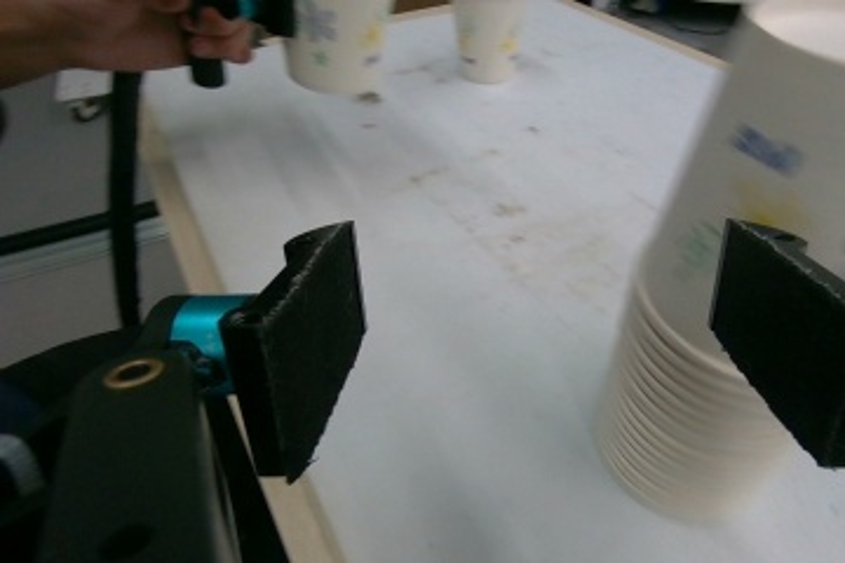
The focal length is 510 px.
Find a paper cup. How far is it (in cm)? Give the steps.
Location: (334, 50)
Endpoints: (285, 46), (381, 46)
Apparent size = 381 - 285 = 96 px
Real size ≈ 5.6 cm
Depth = focal length × real size / apparent size = 510 × 5.6 / 96 = 29.8 cm
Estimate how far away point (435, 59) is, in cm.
52.3
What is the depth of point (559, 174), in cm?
37.3
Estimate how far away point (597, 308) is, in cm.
28.0
